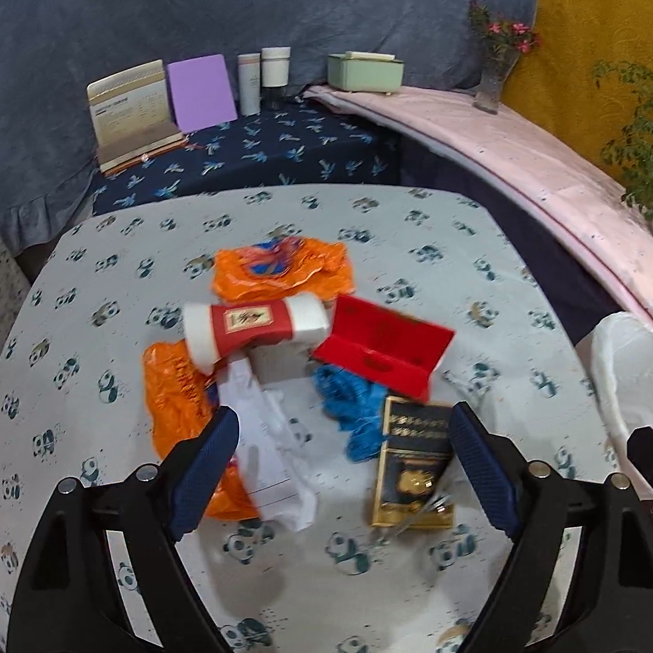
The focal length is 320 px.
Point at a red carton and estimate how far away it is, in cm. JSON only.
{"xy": [387, 347], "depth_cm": 24.1}
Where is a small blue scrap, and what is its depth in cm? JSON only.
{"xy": [353, 400], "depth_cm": 20.9}
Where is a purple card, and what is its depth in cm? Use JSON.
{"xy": [200, 82], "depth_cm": 58.5}
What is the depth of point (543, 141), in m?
0.719
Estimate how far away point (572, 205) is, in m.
0.389
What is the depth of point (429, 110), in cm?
67.2
